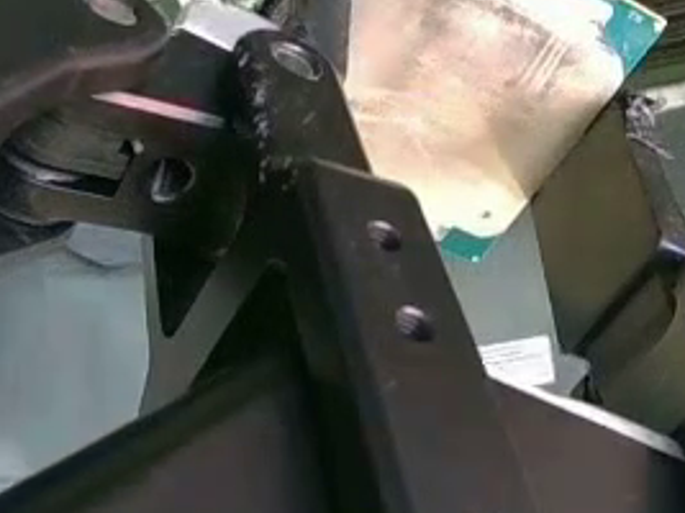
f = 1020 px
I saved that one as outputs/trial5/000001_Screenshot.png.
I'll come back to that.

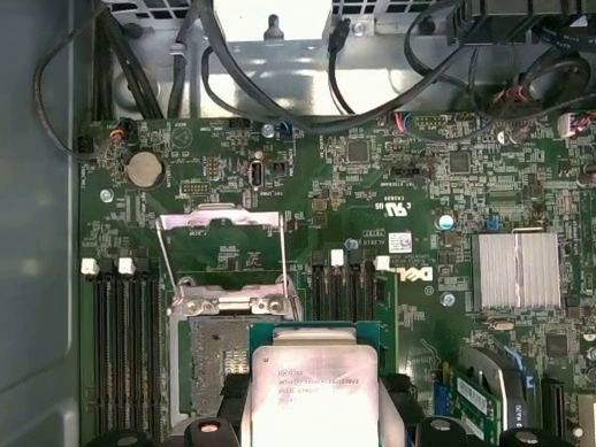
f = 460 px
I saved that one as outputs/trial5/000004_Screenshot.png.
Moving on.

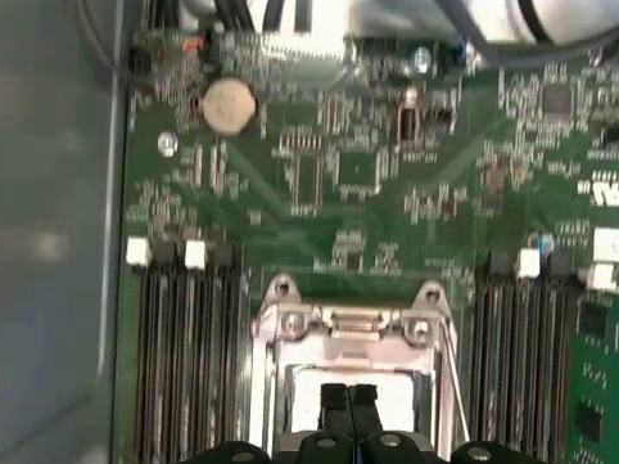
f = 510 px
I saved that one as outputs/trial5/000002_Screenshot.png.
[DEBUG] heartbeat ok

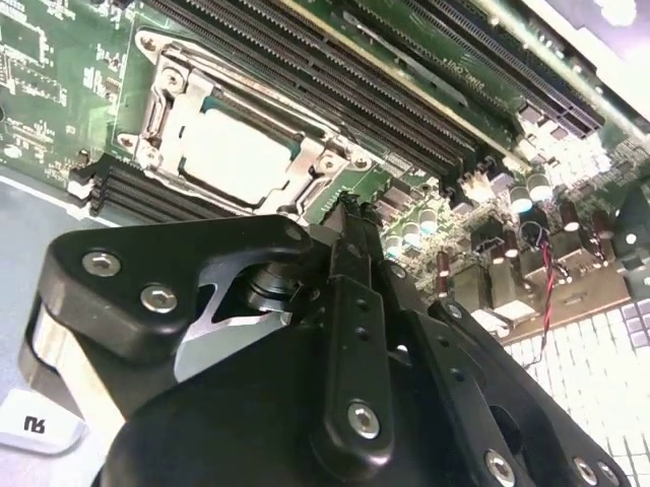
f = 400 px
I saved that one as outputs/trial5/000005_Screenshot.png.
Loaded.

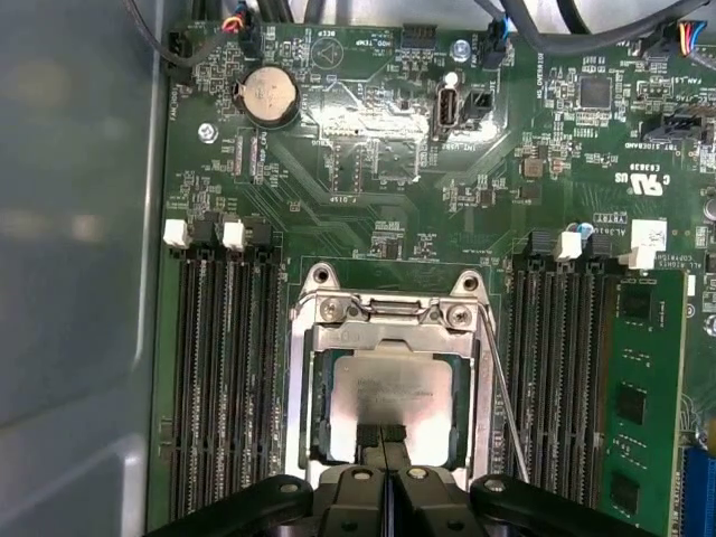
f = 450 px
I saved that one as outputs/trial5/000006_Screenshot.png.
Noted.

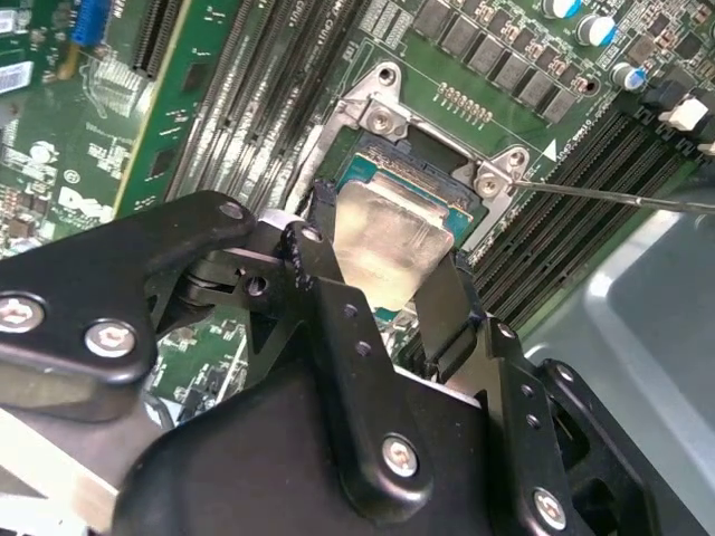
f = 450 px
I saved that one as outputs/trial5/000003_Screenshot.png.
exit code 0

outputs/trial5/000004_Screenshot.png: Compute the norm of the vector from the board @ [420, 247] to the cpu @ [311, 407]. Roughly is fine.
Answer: 14 cm
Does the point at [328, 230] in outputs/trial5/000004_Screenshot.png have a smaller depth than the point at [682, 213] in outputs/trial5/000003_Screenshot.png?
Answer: no
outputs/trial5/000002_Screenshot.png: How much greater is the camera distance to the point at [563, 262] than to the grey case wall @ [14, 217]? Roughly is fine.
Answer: 4 cm
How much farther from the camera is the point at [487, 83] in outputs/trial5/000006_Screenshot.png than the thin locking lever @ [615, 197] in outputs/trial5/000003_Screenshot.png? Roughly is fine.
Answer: 5 cm
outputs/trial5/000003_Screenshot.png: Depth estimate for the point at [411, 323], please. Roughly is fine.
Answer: 20 cm
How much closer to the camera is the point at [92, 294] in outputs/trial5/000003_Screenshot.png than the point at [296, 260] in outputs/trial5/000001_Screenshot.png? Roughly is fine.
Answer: 2 cm
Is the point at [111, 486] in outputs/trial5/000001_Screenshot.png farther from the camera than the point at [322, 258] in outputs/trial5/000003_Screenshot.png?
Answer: no
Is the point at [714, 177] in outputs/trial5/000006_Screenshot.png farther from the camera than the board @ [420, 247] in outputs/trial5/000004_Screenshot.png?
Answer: no
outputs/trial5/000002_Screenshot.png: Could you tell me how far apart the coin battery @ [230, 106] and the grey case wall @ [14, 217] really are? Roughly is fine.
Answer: 8 cm
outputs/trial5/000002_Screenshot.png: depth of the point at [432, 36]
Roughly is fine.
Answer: 20 cm
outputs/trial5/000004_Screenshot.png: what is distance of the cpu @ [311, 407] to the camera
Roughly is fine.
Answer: 15 cm
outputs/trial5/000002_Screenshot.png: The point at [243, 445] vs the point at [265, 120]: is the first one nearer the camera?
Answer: yes
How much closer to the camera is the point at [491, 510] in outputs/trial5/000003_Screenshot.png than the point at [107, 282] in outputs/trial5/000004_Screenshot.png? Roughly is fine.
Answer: 19 cm
